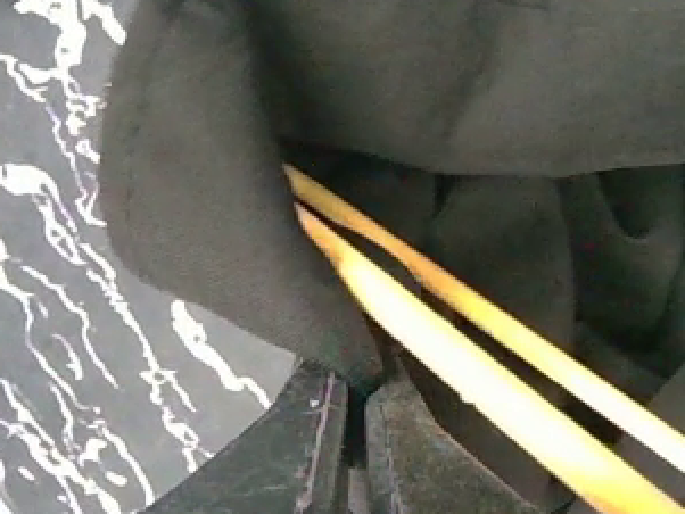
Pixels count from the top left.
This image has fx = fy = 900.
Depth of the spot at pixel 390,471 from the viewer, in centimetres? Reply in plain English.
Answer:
Approximately 9 cm.
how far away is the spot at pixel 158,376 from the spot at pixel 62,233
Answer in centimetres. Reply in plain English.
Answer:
About 9 cm apart.
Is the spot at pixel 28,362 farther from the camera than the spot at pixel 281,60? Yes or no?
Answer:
Yes
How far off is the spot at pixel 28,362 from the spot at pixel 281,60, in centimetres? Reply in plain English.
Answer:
Close to 39 cm.
